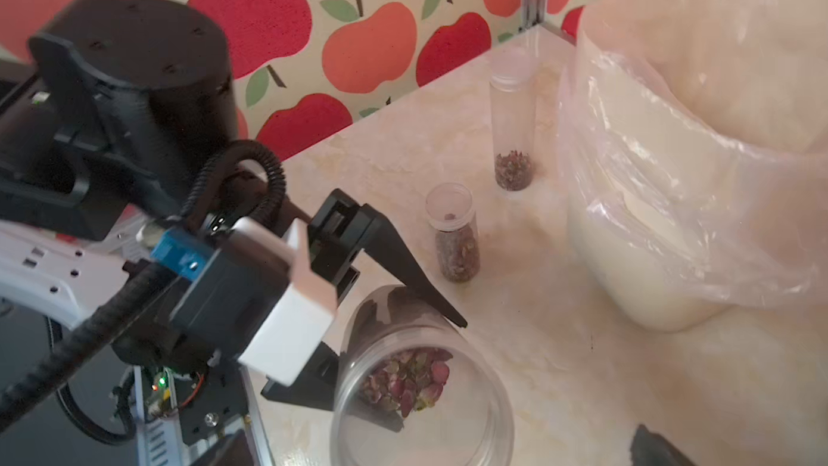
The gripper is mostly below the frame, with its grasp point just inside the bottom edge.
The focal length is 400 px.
Query: Need depth of the small short jar at 454,238 from the camera.
Result: 17.3 inches
Query: L/R offset to the small short jar at 454,238 from the tips?
Result: right by 0.6 inches
